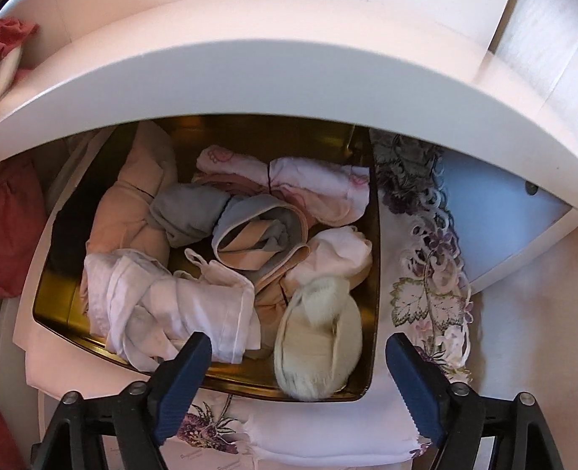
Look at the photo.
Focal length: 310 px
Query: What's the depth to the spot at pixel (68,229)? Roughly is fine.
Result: 237 mm
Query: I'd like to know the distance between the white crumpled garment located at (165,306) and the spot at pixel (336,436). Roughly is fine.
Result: 176 mm
